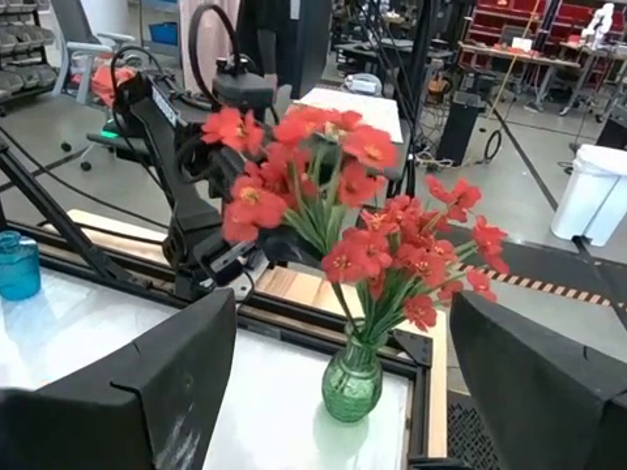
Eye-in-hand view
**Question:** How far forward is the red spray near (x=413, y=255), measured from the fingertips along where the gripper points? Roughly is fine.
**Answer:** Around 238 mm.

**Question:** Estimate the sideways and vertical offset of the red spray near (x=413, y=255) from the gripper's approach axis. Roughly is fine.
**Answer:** Right by 82 mm, down by 86 mm.

